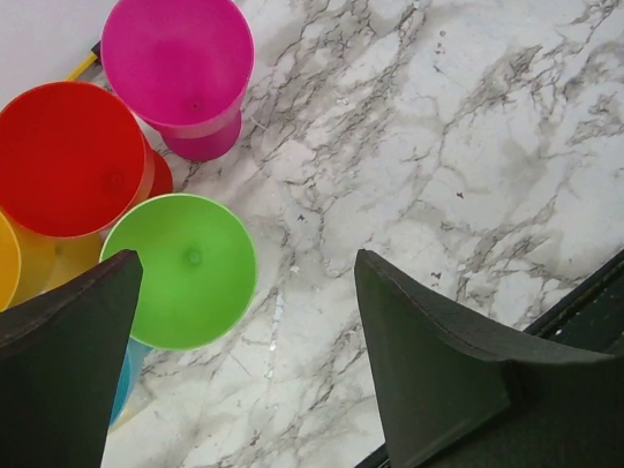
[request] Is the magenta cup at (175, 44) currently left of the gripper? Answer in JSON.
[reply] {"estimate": true}
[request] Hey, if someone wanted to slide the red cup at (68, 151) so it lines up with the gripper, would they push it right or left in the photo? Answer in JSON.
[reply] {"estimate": "right"}
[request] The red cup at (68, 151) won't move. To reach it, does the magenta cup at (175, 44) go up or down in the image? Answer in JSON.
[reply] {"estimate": "down"}
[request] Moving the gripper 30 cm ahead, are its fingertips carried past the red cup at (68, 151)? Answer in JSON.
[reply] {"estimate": true}
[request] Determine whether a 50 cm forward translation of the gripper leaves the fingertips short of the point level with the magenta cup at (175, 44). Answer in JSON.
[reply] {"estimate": false}
